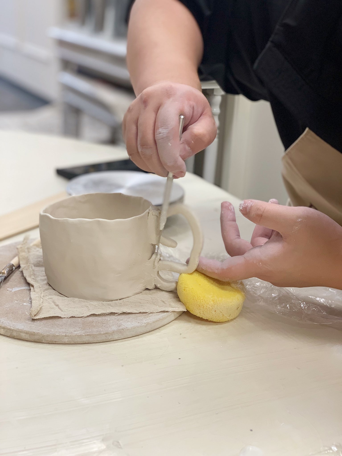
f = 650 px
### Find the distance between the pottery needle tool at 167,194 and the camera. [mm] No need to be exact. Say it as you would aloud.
Six hundred ten millimetres

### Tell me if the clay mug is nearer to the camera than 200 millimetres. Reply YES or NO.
NO

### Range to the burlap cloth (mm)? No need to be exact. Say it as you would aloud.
Five hundred ninety-six millimetres

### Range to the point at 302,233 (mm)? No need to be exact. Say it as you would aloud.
Five hundred seventy-eight millimetres

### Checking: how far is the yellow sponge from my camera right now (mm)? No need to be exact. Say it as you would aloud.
Five hundred eighty-eight millimetres

